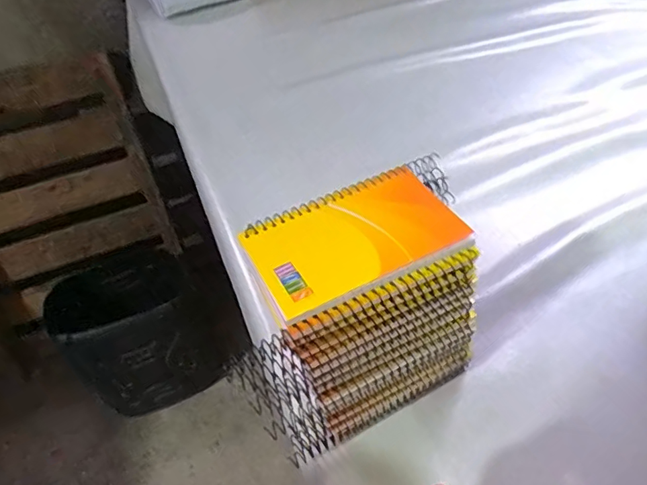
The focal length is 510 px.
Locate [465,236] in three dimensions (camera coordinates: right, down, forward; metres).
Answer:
(0.089, -0.004, 0.313)

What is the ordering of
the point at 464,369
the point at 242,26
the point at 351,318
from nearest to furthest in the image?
the point at 351,318, the point at 464,369, the point at 242,26

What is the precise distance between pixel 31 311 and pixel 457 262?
1196mm

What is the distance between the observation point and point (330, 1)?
3.516 ft

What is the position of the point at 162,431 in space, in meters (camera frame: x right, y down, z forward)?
(-0.362, 0.427, 1.167)

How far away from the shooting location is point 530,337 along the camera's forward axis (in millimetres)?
444

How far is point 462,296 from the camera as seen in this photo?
34.2cm

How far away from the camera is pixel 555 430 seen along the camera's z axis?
1.280 feet

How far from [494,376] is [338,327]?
19.4 centimetres

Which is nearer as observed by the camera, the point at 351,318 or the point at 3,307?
the point at 351,318

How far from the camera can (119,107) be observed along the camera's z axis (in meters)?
1.094

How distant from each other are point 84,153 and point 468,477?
1025 mm

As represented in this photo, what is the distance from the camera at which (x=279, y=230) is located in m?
0.330

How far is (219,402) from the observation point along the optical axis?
1209 millimetres

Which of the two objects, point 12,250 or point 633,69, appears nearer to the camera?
point 633,69

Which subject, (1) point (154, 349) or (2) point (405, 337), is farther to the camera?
(1) point (154, 349)

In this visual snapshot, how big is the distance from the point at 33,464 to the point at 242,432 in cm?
47.4

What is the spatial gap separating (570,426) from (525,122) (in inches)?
16.67

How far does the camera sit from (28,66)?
38.91 inches

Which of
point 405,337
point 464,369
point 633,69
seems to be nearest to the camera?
point 405,337

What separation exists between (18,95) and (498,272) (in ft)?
3.226

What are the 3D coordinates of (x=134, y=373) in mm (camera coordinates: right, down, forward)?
(-392, 272, 1077)

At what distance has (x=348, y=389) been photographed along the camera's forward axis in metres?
0.344
